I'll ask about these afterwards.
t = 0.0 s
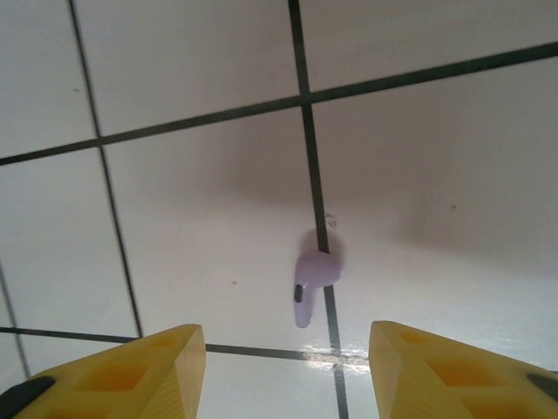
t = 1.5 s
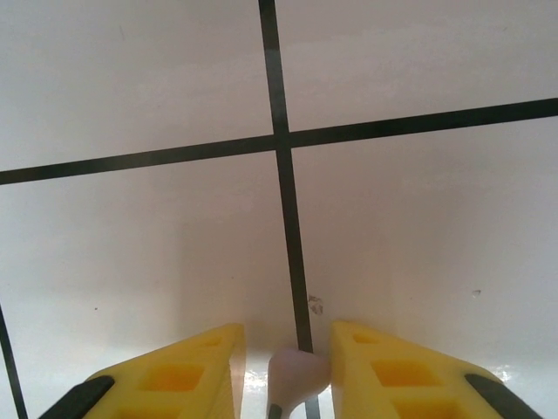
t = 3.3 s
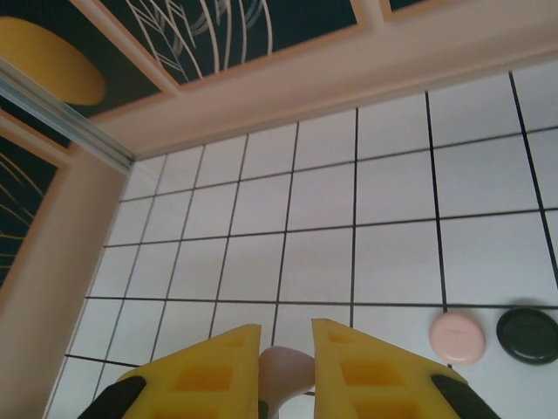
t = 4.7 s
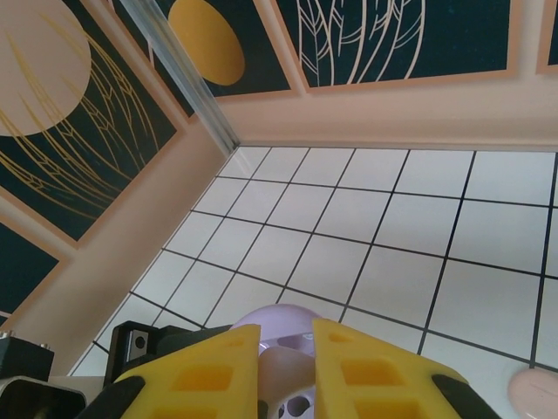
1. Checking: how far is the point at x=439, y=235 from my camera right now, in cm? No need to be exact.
46 cm
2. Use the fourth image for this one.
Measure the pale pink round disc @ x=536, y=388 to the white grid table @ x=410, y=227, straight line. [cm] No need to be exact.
23 cm
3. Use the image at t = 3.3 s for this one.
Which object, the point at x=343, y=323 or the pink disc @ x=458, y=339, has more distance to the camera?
the point at x=343, y=323
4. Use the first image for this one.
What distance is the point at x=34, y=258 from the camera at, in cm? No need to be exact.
19 cm
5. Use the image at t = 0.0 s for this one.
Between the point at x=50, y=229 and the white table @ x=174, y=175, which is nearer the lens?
the white table @ x=174, y=175
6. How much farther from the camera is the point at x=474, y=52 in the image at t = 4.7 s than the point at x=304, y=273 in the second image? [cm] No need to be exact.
36 cm
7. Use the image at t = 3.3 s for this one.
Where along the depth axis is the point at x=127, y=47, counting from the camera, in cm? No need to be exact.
53 cm
